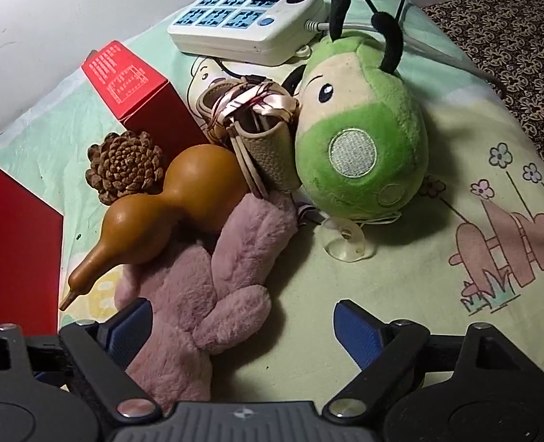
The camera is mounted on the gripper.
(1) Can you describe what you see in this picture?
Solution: Your black gripper is over a printed cloth holding a pinkish plush toy, a brown gourd, a pine cone, a green plush toy, red boxes and a white device with blue buttons.
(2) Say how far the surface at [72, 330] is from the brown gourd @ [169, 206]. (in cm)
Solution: 12.2
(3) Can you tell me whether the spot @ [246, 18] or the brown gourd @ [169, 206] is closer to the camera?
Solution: brown gourd
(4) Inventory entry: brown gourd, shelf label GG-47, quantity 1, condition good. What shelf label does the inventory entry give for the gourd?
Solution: The gourd's shelf label is GG-47.
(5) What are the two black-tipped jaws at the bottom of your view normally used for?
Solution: Gripping and picking up objects
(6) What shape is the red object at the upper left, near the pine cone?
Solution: A rectangular box
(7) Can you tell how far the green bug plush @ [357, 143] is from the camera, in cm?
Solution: 16.2
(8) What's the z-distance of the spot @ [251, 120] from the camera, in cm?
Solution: 19.6
